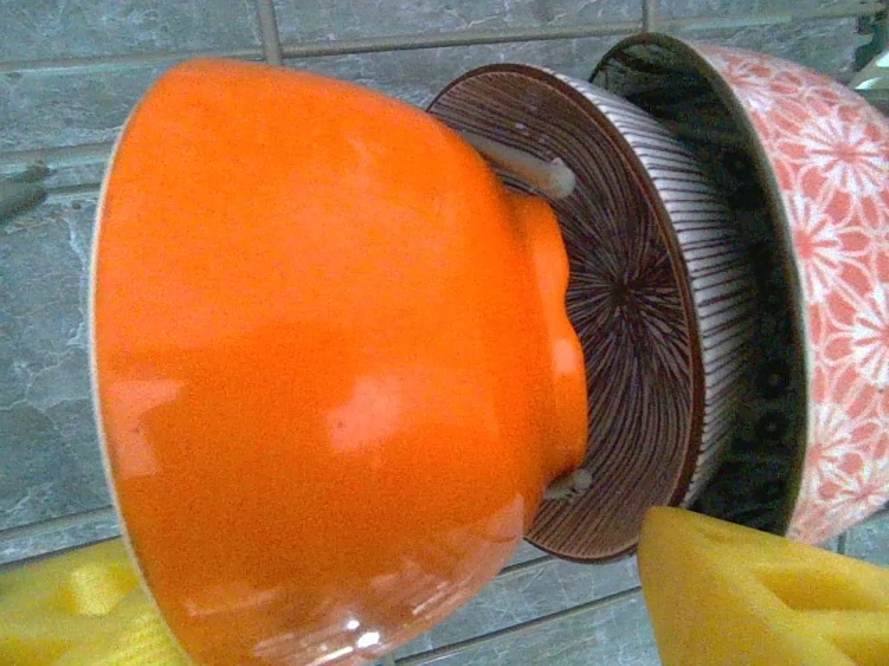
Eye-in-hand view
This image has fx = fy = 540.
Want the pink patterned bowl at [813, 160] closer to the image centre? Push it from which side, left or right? right
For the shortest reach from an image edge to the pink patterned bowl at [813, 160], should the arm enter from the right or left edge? right
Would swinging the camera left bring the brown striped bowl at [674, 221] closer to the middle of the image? no
